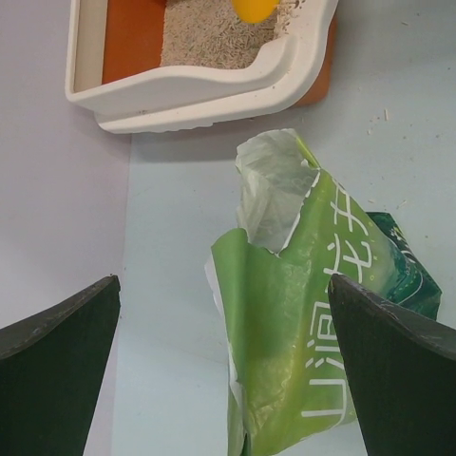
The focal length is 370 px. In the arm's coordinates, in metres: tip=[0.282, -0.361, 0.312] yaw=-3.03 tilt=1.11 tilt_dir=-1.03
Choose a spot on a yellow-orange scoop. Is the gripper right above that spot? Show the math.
Yellow-orange scoop: at (256, 14)
Going straight down, the gripper lands at: (358, 266)
Error right in the picture ≈ -0.107 m
Error up in the picture ≈ 0.249 m
Picture right, in the arm's axes = (cos(yaw), sin(yaw)) = (cos(-3.03), sin(-3.03)) = (-0.994, -0.111)
Picture up, in the arm's axes = (-sin(yaw), cos(yaw)) = (0.111, -0.994)
Move = error right × picture right + error up × picture up = -0.107 × (-0.994, -0.111) + 0.249 × (0.111, -0.994) = (0.134, -0.236) m
New position = tip + move = (0.282, -0.361) + (0.134, -0.236) = (0.416, -0.597) m
Distance to move = √(0.134² + (-0.236)²) = 0.271 m
Lined up (within 0.02 m)? 0.271 ≥ 0.02, so no
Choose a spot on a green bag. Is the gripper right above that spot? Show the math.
Green bag: at (303, 232)
Going straight down, the gripper lands at: (358, 266)
Error right in the picture ≈ -0.021 m
Error up in the picture ≈ 0.022 m
Picture right, in the arm's axes = (cos(yaw), sin(yaw)) = (cos(-3.03), sin(-3.03)) = (-0.994, -0.111)
Picture up, in the arm's axes = (-sin(yaw), cos(yaw)) = (0.111, -0.994)
Move = error right × picture right + error up × picture up = -0.021 × (-0.994, -0.111) + 0.022 × (0.111, -0.994) = (0.023, -0.020) m
New position = tip + move = (0.282, -0.361) + (0.023, -0.020) = (0.305, -0.381) m
Distance to move = √(0.023² + (-0.020)²) = 0.030 m
Lined up (within 0.02 m)? 0.030 ≥ 0.02, so no
